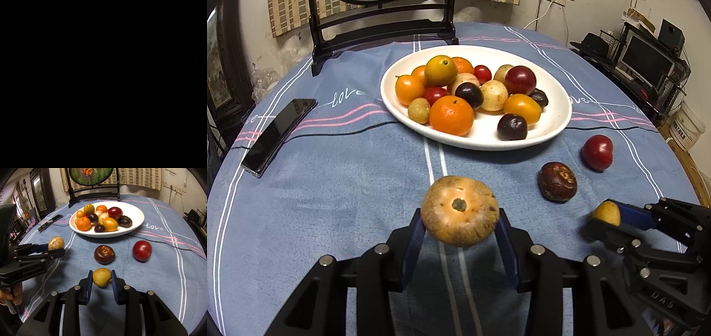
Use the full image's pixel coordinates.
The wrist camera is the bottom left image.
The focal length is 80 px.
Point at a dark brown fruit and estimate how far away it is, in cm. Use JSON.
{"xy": [104, 254], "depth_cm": 15.3}
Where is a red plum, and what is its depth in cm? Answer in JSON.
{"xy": [142, 250], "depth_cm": 13.3}
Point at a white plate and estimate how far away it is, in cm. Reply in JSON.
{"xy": [137, 219], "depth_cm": 22.3}
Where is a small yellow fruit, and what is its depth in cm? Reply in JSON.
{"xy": [101, 277], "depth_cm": 10.2}
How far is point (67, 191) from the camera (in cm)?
93.9
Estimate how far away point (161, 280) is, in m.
0.116
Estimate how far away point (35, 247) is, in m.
0.131
